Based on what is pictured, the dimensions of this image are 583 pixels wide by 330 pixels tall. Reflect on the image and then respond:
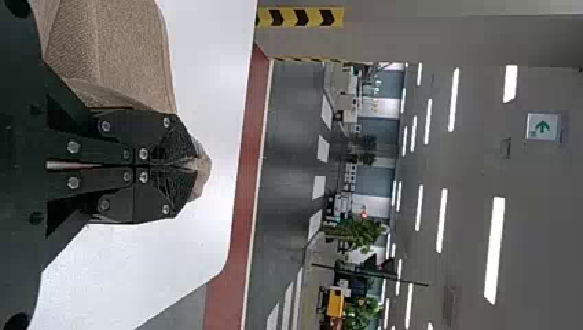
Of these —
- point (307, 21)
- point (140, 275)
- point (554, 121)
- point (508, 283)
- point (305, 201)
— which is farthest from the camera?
point (305, 201)

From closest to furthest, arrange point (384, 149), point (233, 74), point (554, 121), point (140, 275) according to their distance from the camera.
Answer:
point (140, 275), point (233, 74), point (554, 121), point (384, 149)

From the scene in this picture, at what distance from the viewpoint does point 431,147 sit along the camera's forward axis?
7708 millimetres

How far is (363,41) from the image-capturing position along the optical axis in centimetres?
237.2

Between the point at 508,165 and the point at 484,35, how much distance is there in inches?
80.56

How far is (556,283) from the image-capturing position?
2.462m

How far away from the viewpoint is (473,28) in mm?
2003

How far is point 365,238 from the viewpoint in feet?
28.801

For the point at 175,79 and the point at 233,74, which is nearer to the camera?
the point at 175,79

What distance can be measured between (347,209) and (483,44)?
7657 mm

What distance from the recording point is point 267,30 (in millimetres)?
2357

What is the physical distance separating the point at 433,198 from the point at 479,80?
9.791ft

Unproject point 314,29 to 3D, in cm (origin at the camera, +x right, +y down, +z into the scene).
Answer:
(13.8, -101.8, 225.6)

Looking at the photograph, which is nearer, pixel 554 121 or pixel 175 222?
pixel 175 222

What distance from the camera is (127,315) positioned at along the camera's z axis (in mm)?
348

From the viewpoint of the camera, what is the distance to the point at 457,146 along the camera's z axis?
5.549 meters

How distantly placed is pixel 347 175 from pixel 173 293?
14.313 m

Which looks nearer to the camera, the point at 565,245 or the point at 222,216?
the point at 222,216

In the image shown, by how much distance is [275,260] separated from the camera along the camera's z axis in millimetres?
4130

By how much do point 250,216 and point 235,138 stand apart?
8.615ft

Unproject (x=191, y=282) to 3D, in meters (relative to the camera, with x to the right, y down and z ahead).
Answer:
(-0.166, 0.190, 0.474)

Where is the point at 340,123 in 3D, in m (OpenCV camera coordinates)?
(1.526, -1.404, 10.308)

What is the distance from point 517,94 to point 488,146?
86.7 centimetres
